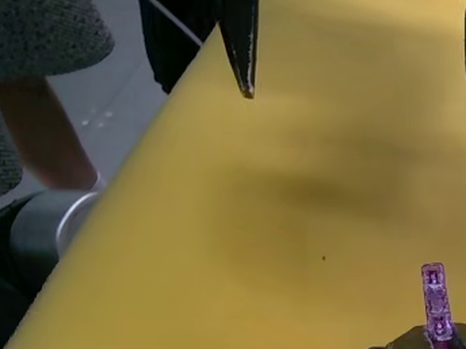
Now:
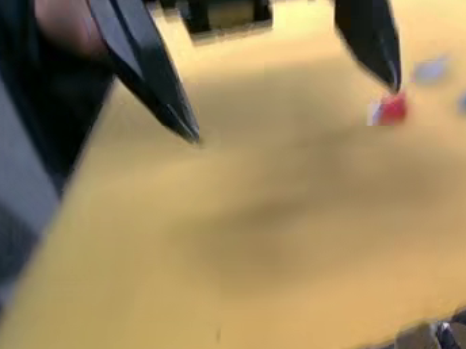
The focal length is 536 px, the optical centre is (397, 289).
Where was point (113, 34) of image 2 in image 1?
out of view
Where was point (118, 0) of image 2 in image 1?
out of view
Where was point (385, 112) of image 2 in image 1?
out of view
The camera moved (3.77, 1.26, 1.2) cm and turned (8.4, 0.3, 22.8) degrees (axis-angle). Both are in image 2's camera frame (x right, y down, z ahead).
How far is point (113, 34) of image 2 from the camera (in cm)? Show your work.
In image 1: out of view, so can't triangulate
Depth ≈ 17.2 cm
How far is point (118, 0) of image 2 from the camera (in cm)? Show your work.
In image 1: out of view, so can't triangulate
Depth ≈ 17.5 cm
